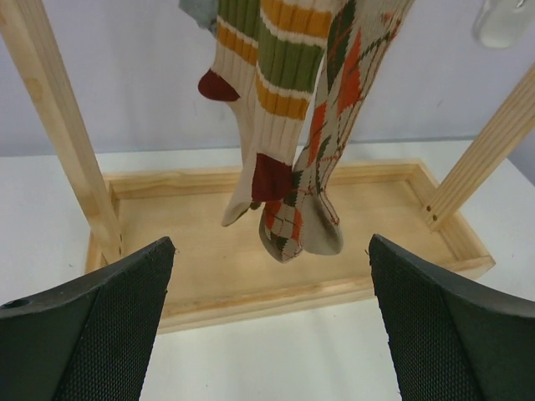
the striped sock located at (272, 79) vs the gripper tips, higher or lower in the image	Higher.
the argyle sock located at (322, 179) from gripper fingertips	10 cm.
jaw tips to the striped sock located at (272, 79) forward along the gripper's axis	13 cm.
